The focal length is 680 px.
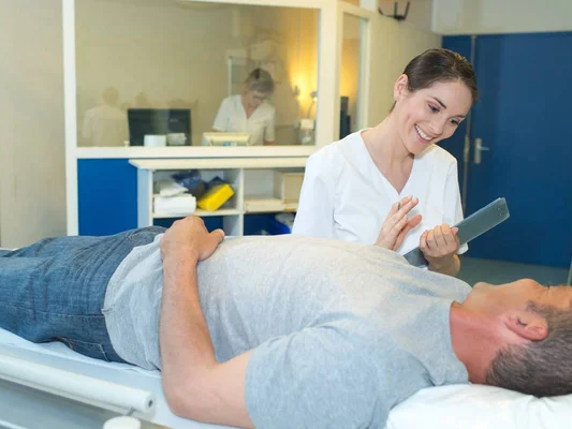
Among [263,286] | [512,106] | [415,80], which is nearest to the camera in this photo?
[263,286]

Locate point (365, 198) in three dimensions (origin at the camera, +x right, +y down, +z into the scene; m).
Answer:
(0.22, -0.04, 1.90)

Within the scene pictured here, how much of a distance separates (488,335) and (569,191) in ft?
15.1

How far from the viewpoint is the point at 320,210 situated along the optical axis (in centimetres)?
188

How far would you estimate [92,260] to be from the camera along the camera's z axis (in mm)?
1519

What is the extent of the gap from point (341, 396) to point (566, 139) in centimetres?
485

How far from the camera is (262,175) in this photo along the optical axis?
163 inches

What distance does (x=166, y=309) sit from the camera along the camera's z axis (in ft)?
4.19

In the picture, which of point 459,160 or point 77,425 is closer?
point 77,425

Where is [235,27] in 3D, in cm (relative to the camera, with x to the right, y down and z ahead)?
(-31, -113, 412)

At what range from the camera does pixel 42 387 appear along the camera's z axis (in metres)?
1.26

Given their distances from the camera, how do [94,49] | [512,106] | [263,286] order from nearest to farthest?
[263,286] < [94,49] < [512,106]

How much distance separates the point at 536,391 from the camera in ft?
3.97

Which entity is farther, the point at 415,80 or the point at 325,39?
the point at 325,39

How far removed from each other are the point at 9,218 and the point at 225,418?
3464mm

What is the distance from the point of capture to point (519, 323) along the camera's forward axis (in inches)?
47.6

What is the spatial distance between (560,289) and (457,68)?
71cm

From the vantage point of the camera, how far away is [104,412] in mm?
1246

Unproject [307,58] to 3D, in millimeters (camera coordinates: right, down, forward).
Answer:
(133, -970, 4229)

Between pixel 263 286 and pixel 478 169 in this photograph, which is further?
pixel 478 169

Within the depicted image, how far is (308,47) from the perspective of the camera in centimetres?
421

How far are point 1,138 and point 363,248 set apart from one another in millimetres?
3269

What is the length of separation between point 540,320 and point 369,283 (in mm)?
305
